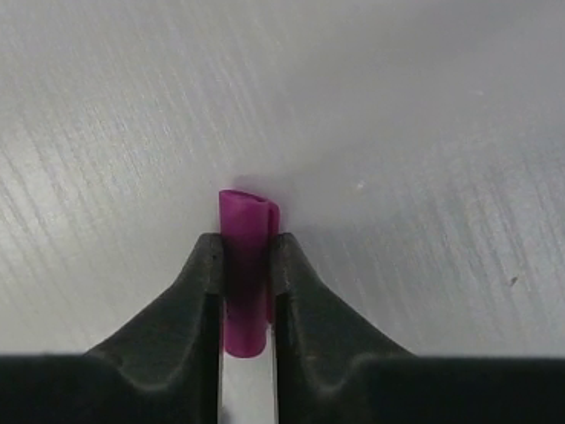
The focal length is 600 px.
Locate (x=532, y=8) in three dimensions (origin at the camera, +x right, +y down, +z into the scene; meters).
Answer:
(0.056, -0.046, 0.134)

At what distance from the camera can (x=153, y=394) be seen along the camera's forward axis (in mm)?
46

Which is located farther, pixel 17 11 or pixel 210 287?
pixel 17 11

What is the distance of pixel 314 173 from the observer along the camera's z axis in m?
0.146

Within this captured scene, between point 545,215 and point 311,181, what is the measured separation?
57mm

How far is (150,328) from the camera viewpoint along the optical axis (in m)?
0.088

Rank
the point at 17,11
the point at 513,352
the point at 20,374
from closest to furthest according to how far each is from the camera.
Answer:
the point at 20,374
the point at 17,11
the point at 513,352

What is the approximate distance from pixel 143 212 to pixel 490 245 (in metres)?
0.086

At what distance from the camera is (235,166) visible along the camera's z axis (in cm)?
14.5

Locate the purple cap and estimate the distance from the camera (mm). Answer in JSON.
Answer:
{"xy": [247, 218], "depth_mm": 140}

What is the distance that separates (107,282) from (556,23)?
124 mm

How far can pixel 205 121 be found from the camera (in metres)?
0.143

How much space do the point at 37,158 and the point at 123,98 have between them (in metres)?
0.027

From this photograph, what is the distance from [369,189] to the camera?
5.77 inches

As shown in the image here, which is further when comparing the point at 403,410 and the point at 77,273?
the point at 77,273

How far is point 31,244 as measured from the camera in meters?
0.152

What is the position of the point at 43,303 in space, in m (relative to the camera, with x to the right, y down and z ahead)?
(-0.063, 0.024, 0.156)

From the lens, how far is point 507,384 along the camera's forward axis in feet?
0.115
